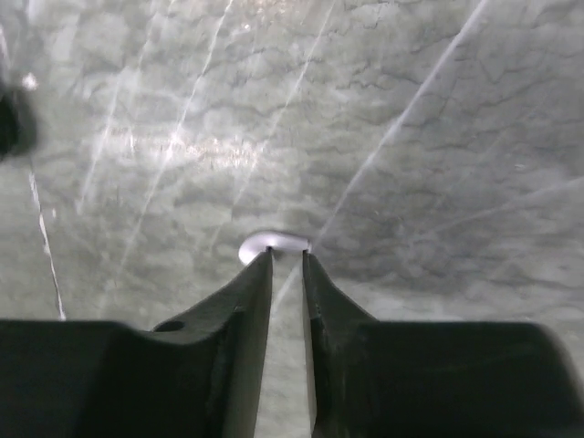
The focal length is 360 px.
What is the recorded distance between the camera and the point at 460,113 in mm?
131

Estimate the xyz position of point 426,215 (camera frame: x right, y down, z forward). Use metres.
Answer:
(0.053, 0.000, 0.149)

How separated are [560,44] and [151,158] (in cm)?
15.9

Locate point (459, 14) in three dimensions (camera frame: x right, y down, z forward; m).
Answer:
(0.054, -0.068, 0.118)

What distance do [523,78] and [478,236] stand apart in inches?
2.46

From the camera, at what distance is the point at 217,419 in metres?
0.065

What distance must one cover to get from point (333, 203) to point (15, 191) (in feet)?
0.510

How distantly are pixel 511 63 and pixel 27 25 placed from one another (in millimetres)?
182

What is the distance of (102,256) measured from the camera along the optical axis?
18.4 cm

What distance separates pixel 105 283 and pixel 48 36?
0.118m

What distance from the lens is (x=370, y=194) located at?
0.149m

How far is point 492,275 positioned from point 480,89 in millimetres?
79

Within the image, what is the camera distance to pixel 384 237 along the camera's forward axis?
0.156 m

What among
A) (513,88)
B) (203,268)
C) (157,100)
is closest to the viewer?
(513,88)

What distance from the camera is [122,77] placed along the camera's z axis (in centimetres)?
14.3

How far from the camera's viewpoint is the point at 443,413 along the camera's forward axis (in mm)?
29

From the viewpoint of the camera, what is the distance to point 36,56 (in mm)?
145

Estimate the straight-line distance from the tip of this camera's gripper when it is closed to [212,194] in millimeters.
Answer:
45

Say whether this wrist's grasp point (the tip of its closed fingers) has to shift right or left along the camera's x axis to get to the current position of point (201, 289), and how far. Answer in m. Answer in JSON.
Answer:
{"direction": "left", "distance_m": 0.045}

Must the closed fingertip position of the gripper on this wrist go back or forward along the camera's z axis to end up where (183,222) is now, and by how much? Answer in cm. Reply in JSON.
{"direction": "forward", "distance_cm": 1.8}

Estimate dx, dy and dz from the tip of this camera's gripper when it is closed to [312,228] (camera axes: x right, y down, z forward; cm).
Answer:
(1.1, -1.3, 1.0)

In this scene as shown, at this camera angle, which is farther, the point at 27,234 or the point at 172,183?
the point at 27,234

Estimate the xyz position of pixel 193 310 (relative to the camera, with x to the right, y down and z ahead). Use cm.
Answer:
(-2.6, 2.3, 8.8)

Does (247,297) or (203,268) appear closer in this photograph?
(247,297)

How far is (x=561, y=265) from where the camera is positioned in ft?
0.492

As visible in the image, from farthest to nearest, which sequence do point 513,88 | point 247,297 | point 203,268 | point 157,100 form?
point 203,268 → point 157,100 → point 513,88 → point 247,297

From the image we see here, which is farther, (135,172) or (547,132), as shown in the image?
(135,172)
